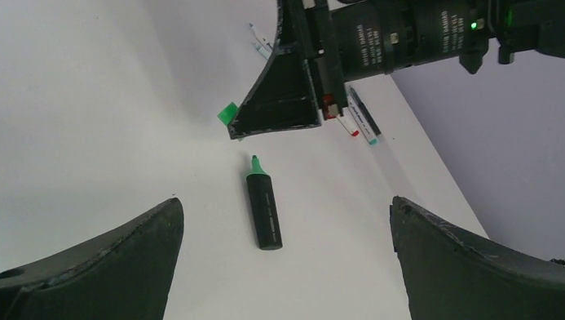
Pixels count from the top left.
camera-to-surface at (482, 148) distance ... 74 cm
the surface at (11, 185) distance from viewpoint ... 22 cm
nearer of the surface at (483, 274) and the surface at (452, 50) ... The surface at (483, 274)
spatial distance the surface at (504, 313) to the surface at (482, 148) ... 78 cm
